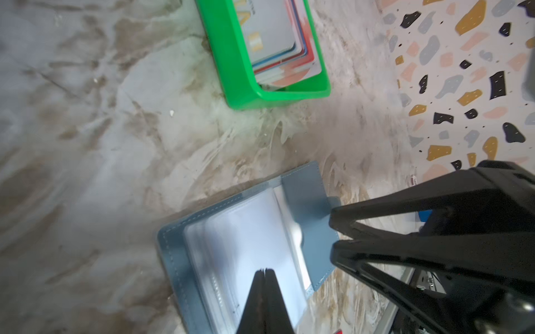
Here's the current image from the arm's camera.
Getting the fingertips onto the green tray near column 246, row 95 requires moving 0.5 inches to the left, 3.0 inches up and 2.5 inches forward.
